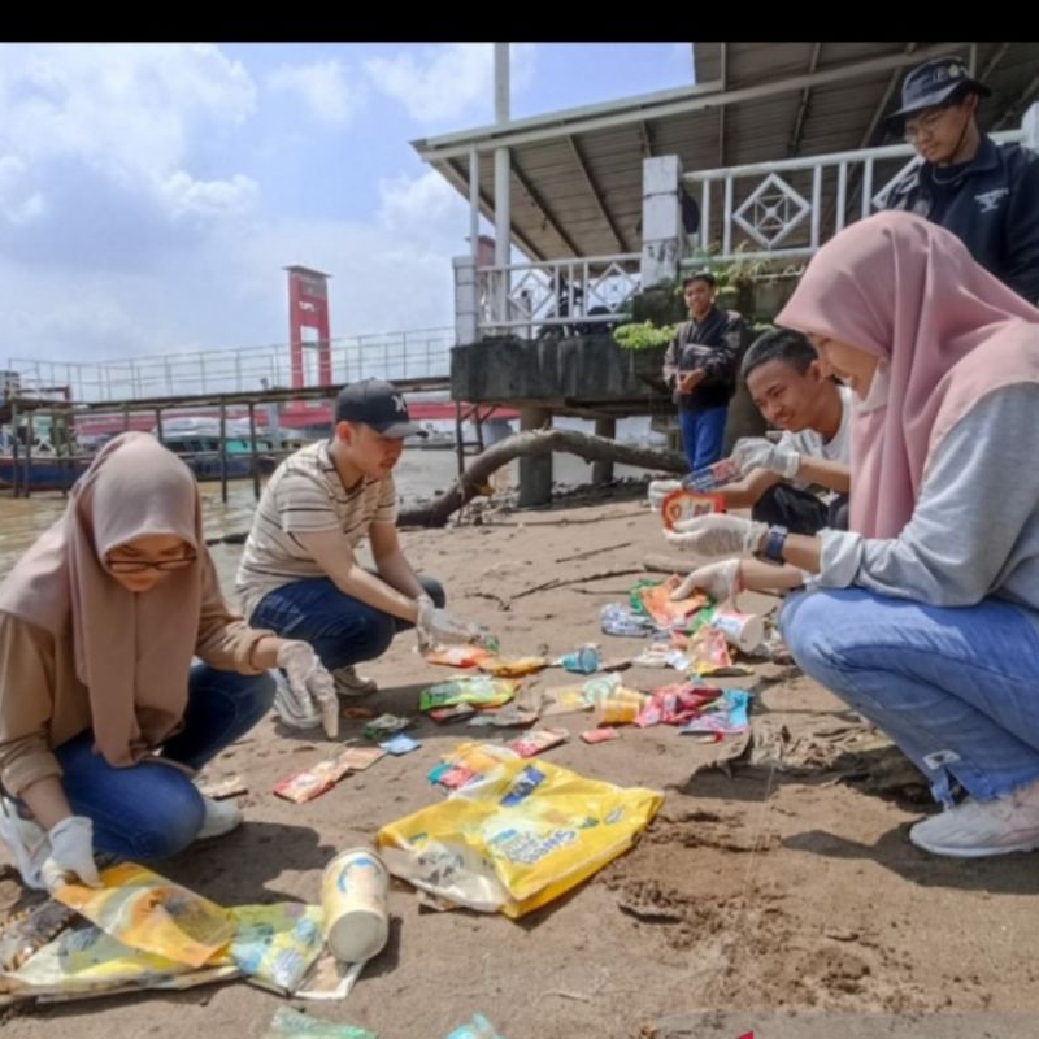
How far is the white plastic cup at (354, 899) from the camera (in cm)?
156.2
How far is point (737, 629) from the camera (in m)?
3.152
